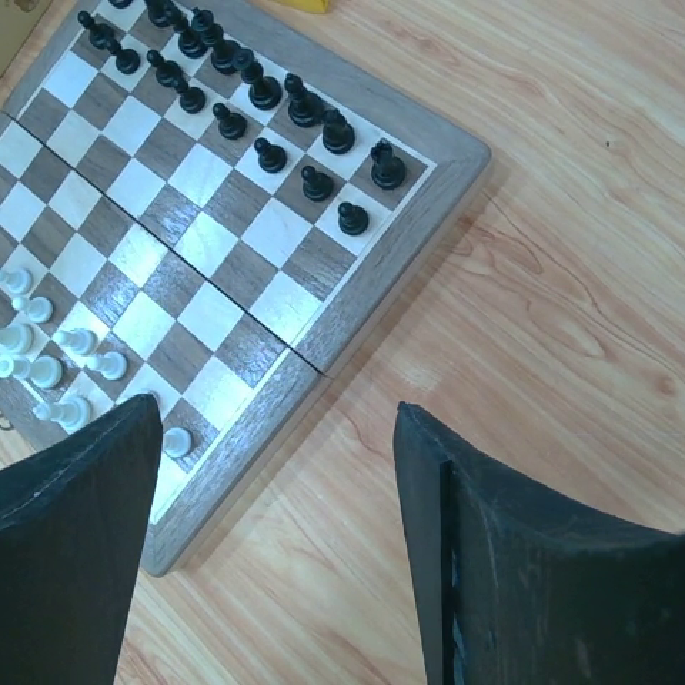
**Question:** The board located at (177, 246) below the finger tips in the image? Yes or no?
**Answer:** no

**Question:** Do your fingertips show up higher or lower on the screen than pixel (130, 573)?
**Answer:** higher

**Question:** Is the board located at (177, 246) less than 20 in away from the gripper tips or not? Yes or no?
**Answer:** yes

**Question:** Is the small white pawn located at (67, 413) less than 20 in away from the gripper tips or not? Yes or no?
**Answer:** yes

